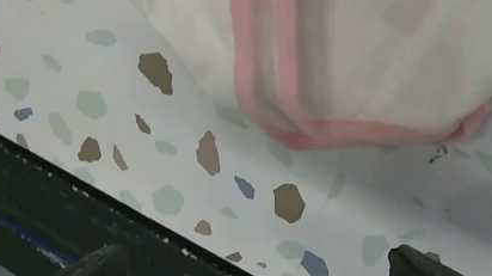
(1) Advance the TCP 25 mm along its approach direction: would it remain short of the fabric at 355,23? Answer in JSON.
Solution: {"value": true}
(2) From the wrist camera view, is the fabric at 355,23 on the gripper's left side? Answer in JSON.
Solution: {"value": false}
